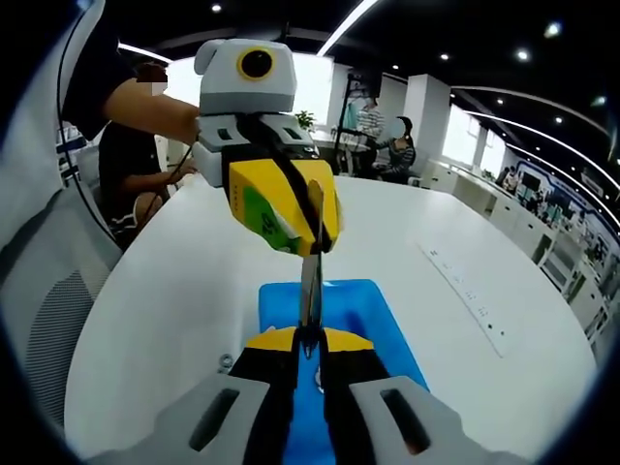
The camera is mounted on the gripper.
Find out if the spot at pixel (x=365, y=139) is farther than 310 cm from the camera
No

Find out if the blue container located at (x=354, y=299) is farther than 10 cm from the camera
Yes

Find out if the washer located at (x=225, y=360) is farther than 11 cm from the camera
Yes

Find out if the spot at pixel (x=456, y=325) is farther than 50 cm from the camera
No

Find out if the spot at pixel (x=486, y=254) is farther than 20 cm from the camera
Yes

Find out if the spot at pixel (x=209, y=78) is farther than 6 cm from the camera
Yes

